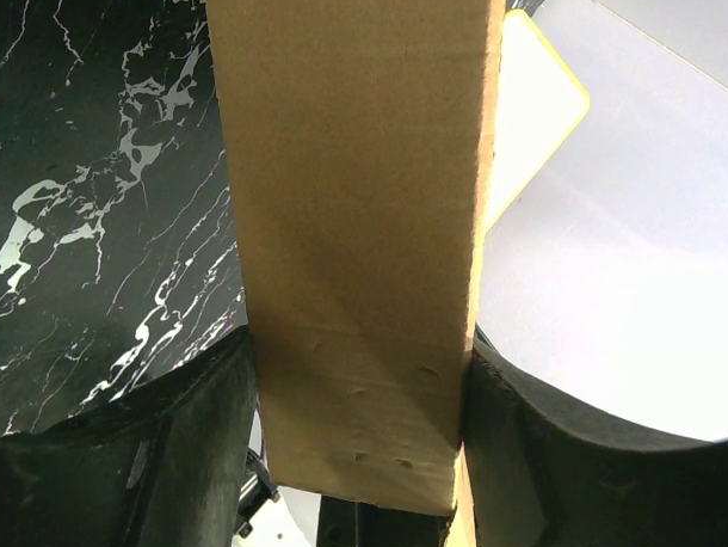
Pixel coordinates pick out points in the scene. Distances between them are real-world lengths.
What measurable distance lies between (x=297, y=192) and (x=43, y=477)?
0.249 feet

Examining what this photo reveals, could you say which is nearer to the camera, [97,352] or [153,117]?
[153,117]

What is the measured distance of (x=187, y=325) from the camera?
1.382 feet

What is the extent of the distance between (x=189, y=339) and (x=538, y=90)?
0.47 m

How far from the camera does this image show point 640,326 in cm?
70.5

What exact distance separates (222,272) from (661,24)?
0.69 m

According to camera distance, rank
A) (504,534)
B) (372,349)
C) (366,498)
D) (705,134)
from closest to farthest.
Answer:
(504,534), (372,349), (366,498), (705,134)

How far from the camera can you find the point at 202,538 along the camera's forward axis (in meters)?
0.07

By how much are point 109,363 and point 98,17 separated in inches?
10.28

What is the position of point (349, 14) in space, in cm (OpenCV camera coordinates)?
(-0.3, -5.0, 9.0)

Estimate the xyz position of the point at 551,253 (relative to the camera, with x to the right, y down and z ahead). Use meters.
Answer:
(0.293, -0.031, 0.730)

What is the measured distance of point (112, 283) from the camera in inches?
11.27

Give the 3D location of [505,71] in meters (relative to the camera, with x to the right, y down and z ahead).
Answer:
(0.154, -0.220, 0.508)

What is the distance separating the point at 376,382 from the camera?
0.12 meters

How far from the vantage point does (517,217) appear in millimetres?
739

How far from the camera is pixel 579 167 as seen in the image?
0.72m

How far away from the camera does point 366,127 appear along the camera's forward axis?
0.321 feet

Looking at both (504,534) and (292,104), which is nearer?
(504,534)

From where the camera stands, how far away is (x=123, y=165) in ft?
0.75

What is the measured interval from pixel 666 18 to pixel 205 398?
0.80m

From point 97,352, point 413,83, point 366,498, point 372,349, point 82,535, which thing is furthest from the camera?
point 97,352

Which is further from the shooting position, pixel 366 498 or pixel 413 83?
pixel 366 498

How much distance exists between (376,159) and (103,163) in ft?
0.57
